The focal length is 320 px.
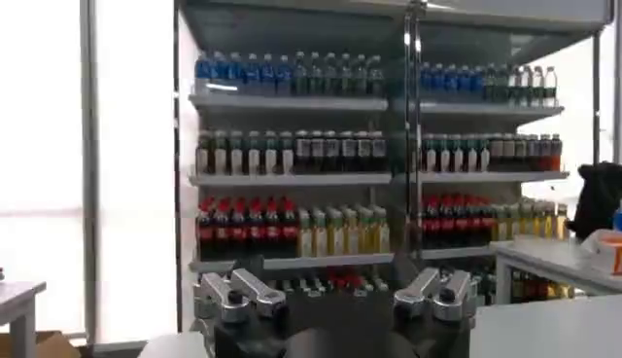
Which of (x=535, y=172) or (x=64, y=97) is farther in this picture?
(x=64, y=97)

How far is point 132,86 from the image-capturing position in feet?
6.062

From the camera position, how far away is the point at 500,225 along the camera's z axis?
1.577m

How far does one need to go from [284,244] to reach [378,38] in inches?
43.53

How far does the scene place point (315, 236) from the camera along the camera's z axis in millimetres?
1418

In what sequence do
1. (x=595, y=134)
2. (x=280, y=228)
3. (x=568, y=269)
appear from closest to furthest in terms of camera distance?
(x=568, y=269) < (x=280, y=228) < (x=595, y=134)

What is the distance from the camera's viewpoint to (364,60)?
1.540 meters

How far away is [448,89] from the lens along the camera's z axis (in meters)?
1.619

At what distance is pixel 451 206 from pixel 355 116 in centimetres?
65.2

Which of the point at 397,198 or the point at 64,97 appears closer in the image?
the point at 397,198

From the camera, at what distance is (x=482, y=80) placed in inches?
64.65

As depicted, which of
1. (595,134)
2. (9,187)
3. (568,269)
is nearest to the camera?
(568,269)

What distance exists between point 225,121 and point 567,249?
1.608 meters

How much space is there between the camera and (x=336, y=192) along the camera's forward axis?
1788 millimetres

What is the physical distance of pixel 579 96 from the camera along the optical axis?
7.613ft

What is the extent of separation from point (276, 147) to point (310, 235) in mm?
420

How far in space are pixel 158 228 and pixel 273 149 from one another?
0.974 meters

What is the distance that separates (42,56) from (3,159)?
24.09 inches

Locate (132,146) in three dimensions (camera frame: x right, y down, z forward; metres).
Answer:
(-1.056, -0.217, 1.879)

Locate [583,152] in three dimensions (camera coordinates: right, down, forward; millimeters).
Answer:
(1981, -226, 2320)

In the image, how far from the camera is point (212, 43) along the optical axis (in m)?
1.614

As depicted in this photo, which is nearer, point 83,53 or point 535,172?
point 535,172

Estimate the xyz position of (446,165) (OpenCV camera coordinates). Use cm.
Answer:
(65.7, -8.5, 156.3)
